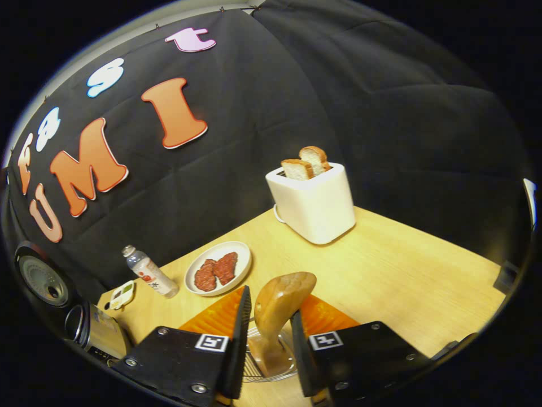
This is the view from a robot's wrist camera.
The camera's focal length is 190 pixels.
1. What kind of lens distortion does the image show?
The image has a strong fisheye distortion with dark, curved edges.
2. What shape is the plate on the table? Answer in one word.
Round
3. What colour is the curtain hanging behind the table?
The curtain is black.
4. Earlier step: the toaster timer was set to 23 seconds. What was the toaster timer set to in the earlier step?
23 seconds
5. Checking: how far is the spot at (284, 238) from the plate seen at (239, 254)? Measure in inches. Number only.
4.8
